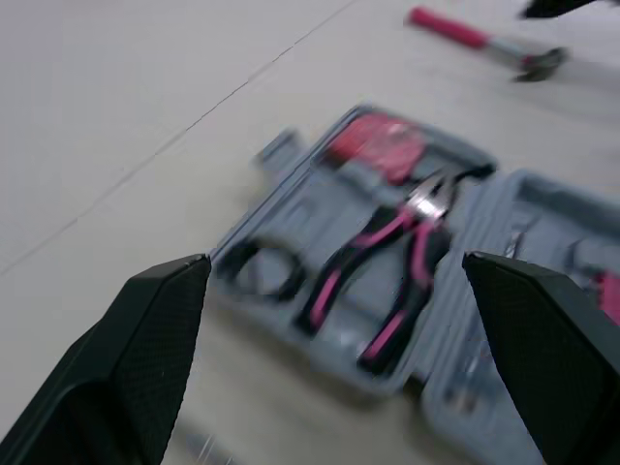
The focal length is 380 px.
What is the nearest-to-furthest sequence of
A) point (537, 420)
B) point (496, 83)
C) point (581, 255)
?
point (537, 420)
point (581, 255)
point (496, 83)

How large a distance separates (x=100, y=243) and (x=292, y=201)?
120 mm

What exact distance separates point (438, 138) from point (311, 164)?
0.10 m

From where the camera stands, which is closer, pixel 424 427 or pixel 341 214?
pixel 424 427

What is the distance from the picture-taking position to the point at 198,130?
30.2cm

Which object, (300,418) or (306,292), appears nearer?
(300,418)

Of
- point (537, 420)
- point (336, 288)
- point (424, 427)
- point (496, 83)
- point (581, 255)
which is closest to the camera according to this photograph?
point (537, 420)

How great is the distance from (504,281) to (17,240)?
0.875ft

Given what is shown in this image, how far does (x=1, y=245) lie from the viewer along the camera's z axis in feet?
0.75

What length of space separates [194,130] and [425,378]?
0.24 meters

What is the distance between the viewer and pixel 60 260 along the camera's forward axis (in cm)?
22.3

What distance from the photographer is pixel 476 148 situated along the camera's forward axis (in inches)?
10.76

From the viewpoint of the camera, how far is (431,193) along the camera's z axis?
253mm

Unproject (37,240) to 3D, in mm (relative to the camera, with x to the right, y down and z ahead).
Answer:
(-168, 5, 231)

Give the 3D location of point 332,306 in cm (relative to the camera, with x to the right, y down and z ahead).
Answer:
(1.1, 3.9, 20.0)

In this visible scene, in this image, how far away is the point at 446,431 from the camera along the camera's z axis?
158 millimetres

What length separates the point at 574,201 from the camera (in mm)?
250

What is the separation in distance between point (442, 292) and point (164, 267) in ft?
0.53

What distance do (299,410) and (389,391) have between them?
1.65 inches

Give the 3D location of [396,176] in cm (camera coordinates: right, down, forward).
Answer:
(5.7, -3.7, 25.5)

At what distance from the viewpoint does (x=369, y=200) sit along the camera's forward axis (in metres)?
0.25

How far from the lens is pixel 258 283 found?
205mm

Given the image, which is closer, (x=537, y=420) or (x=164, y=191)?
(x=537, y=420)
